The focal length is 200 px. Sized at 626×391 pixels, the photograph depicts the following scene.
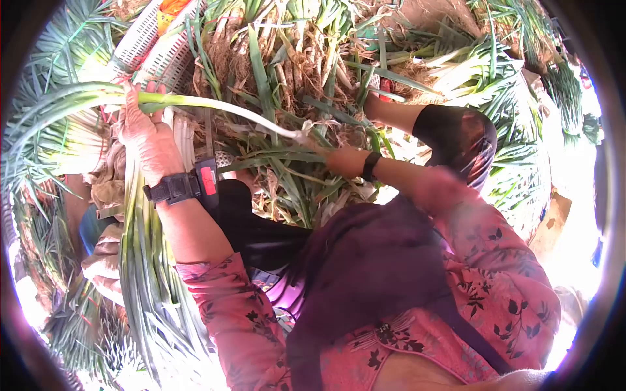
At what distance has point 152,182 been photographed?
0.199 m

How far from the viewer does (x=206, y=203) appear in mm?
254

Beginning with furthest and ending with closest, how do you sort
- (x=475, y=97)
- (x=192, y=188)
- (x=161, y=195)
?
(x=475, y=97), (x=192, y=188), (x=161, y=195)

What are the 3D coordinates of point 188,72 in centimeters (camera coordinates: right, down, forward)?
(-46.5, -47.5, 59.8)

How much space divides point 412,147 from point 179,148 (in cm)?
77.1

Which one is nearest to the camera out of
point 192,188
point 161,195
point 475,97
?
point 161,195

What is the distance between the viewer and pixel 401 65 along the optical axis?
60.6cm

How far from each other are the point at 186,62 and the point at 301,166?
2.031 feet

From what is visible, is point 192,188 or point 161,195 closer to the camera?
point 161,195

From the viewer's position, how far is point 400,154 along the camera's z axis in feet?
2.073

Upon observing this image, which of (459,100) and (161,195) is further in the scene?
(459,100)

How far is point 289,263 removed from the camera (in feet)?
1.131

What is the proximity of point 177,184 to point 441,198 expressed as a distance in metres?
0.395

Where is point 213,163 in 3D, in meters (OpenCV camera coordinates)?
(-0.125, -0.037, 0.252)

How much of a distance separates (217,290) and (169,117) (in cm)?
43.7

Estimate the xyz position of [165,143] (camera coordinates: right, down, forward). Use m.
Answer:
(-0.183, -0.062, 0.211)

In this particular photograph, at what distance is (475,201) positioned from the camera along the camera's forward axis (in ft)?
0.757

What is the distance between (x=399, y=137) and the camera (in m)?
0.648

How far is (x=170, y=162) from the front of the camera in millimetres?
213

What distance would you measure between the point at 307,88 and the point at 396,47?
1.779 ft

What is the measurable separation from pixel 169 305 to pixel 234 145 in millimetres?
581

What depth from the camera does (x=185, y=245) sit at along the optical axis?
21.6 centimetres
